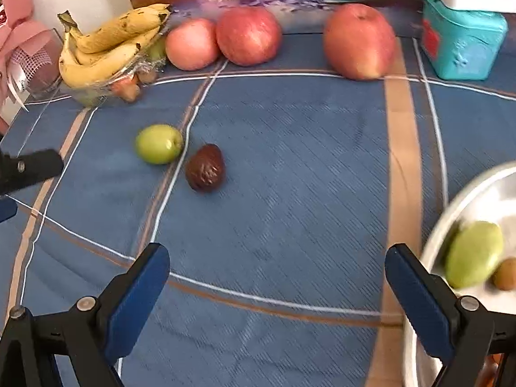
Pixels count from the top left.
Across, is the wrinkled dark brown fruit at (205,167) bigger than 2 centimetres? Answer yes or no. yes
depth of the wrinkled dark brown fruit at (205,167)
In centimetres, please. around 21.1 centimetres
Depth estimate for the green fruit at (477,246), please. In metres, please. around 0.132 metres
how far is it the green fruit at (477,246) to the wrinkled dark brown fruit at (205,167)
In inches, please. around 8.0 inches
